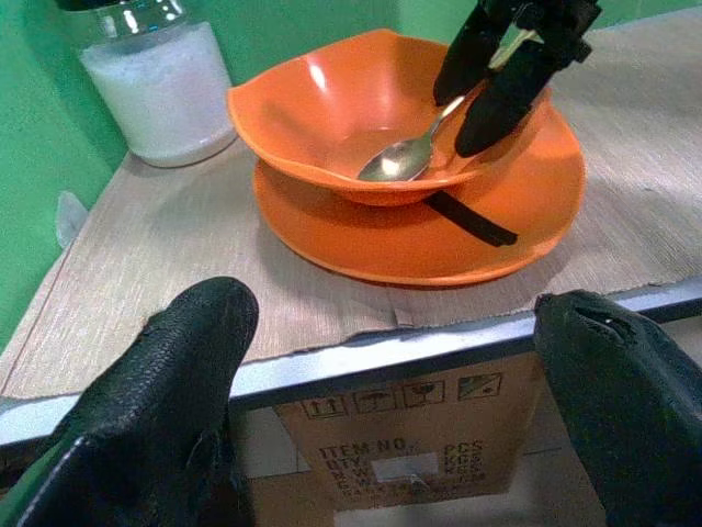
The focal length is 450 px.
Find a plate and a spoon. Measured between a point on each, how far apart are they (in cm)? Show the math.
Plate: pixel (530, 191), depth ≈ 27.3 cm
Spoon: pixel (400, 161), depth ≈ 28.9 cm
Gap across the image ≈ 8.1 cm
Depth gap = 28.9 − 27.3 = 1.6 cm
Distance = √(gap across the image² + depth gap²) = √(8.1² + 1.6²) = 8.3 cm
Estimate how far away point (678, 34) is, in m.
0.415
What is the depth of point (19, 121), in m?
0.293
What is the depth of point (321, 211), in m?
0.286
